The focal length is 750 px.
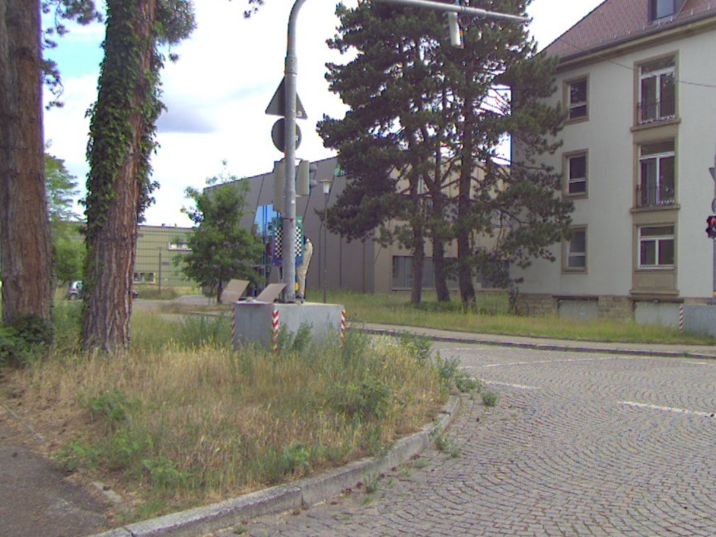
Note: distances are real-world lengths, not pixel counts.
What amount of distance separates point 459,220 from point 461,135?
574 centimetres

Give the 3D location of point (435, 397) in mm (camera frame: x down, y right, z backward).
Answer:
(1464, 911, -8900)

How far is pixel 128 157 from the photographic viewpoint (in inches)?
407

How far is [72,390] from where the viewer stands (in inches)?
311

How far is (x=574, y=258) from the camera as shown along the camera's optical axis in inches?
1495

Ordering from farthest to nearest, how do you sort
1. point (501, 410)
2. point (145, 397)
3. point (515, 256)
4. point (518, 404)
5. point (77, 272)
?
point (515, 256), point (77, 272), point (518, 404), point (501, 410), point (145, 397)

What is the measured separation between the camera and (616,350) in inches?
666

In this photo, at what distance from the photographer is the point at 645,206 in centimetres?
3350

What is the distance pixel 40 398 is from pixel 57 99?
10.3 meters

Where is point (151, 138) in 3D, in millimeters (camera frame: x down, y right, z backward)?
(-1858, -3077, -11034)

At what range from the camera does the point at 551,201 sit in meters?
33.8

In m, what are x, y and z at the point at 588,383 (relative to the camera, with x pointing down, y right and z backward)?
(1.61, 3.35, -11.06)

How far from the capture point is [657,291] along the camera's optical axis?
33.0m

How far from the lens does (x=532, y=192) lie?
3273 cm

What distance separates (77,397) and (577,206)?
32.5m

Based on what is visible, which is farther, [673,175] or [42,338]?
[673,175]

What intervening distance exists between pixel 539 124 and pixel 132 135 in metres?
24.5

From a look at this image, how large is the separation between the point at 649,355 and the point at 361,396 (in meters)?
9.80

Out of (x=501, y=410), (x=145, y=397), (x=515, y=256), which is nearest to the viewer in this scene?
(x=145, y=397)

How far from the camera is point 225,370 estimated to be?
954 cm

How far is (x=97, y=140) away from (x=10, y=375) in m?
3.28

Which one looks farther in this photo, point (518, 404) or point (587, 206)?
point (587, 206)
